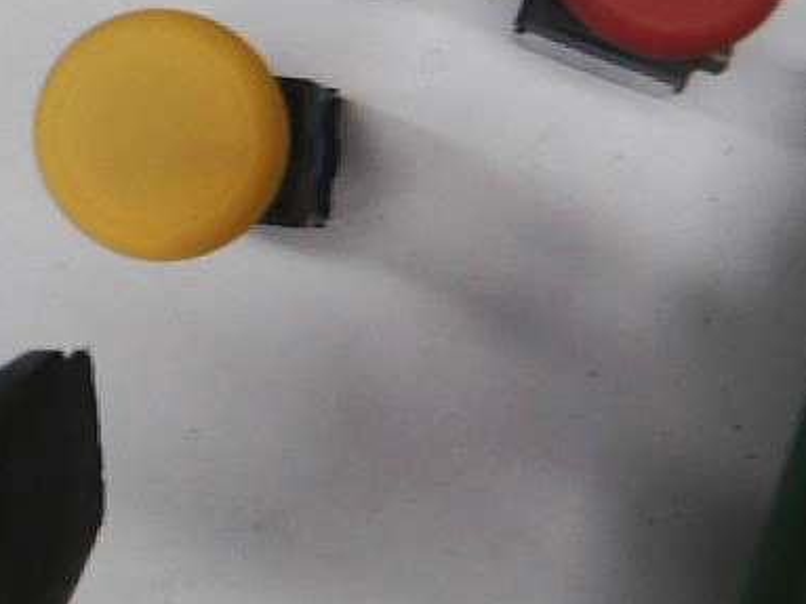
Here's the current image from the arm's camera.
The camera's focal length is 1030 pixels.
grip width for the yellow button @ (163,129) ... 3.8 centimetres
